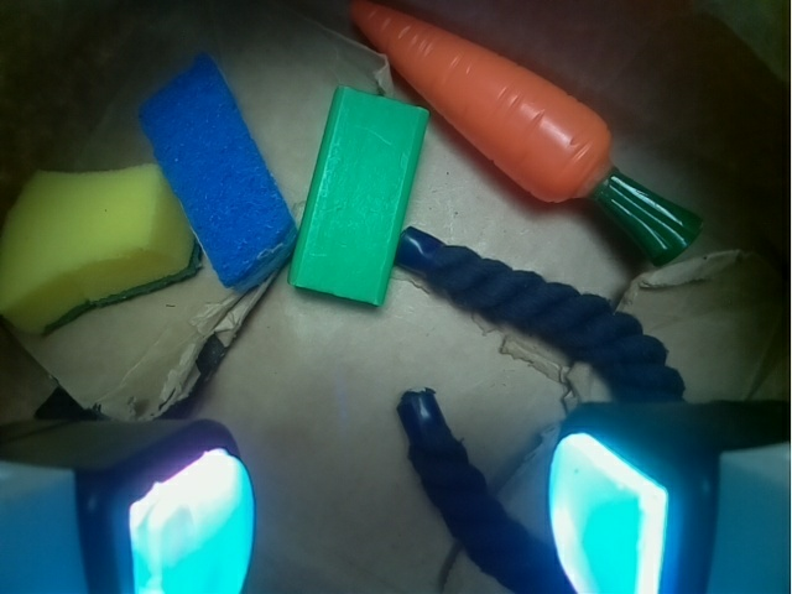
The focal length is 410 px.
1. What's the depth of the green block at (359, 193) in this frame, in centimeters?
12.1 cm or so.
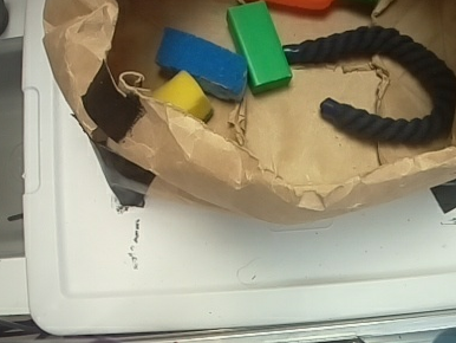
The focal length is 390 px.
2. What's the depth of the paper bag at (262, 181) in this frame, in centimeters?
17.8 cm or so.
